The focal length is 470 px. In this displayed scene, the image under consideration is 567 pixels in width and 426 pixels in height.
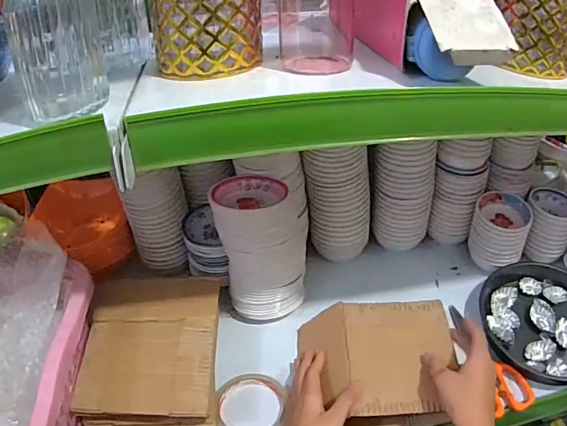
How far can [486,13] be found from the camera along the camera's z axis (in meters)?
0.338

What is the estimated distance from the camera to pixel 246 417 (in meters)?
0.506

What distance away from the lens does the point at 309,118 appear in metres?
0.347

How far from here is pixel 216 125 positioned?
0.342 m

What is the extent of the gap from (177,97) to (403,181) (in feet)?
1.316

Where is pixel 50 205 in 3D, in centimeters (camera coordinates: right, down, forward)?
(-37.6, -1.9, 69.5)

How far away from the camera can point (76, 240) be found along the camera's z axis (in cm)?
67.8

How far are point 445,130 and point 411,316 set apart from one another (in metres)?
0.268

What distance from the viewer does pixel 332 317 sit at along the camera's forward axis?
57.5 centimetres

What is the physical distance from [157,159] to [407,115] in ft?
0.644

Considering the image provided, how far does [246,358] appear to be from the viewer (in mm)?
584

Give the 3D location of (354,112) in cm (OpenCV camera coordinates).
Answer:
(5.3, -7.7, 35.1)

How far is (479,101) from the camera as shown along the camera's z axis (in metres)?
0.358

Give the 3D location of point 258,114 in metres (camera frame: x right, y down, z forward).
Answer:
(-0.018, -0.073, 0.343)

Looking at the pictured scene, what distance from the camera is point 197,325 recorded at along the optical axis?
0.540 m
